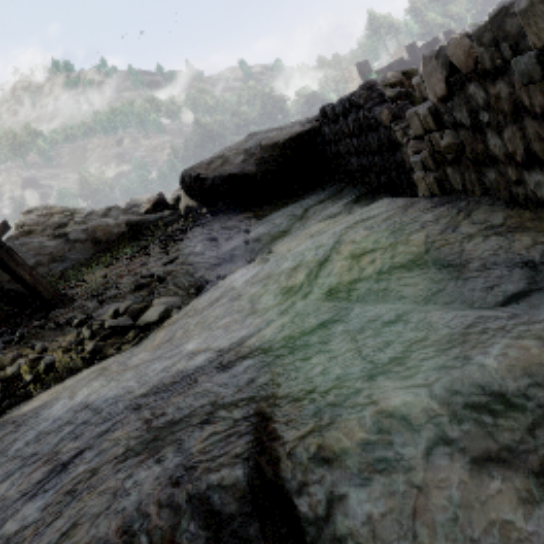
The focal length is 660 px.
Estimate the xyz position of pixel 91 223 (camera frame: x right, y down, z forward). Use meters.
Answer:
(-2.81, -0.75, 9.86)

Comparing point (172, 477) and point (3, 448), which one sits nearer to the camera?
point (172, 477)

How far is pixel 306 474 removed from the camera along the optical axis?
122cm

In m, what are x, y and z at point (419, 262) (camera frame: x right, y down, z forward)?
(0.54, -0.05, 2.72)

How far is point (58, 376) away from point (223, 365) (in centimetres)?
199

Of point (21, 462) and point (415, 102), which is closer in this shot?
point (21, 462)

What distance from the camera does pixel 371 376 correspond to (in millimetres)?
1556

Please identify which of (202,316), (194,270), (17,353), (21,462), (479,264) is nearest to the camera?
(21,462)

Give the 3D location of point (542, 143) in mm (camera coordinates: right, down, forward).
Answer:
(841, -424, 2282)

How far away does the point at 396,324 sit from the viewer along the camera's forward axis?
196 centimetres

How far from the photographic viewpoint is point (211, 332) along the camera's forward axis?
3.09 metres

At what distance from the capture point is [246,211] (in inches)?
299

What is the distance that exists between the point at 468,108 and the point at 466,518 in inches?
81.8

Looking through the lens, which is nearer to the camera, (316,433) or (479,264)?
(316,433)

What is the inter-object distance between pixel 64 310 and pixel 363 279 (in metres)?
3.35

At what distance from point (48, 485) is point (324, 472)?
0.85 m

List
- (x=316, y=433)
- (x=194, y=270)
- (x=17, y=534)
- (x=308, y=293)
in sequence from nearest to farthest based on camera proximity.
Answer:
(x=316, y=433) < (x=17, y=534) < (x=308, y=293) < (x=194, y=270)

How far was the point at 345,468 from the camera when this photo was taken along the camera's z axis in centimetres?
121

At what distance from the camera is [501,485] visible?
112cm

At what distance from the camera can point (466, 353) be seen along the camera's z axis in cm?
148

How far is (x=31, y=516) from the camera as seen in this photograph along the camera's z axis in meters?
1.53

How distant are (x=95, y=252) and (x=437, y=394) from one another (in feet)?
28.3

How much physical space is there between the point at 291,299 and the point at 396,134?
192 centimetres
